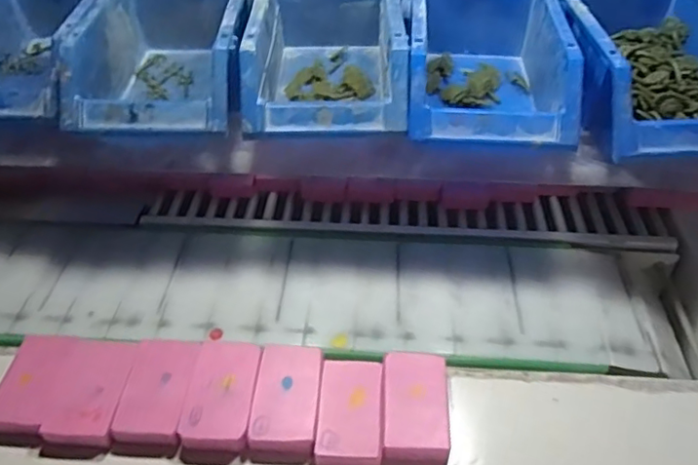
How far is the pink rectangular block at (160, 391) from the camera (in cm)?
40.7
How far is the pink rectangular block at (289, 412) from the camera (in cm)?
40.3
